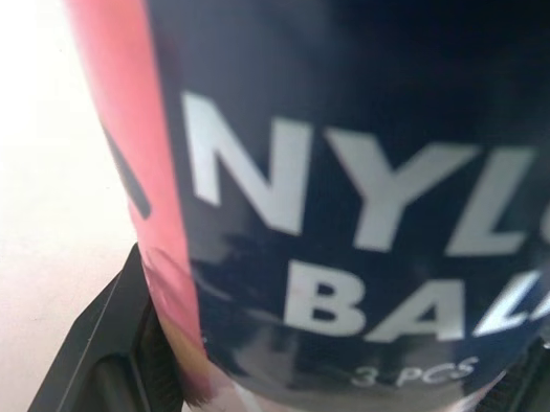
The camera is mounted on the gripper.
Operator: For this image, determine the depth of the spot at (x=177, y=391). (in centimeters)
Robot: 6.8 centimeters
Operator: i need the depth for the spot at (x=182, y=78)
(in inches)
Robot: 1.7 inches
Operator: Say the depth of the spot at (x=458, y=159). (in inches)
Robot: 1.7 inches
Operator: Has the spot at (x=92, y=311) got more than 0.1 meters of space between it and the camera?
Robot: No
